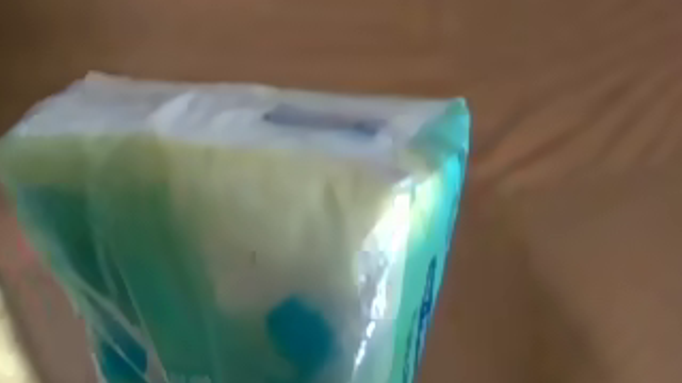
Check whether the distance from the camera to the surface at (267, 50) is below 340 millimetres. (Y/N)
Y
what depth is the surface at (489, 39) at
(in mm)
338 millimetres
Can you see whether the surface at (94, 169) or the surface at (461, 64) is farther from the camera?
the surface at (461, 64)
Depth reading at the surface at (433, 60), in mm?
308 millimetres
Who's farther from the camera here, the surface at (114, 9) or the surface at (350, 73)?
the surface at (350, 73)
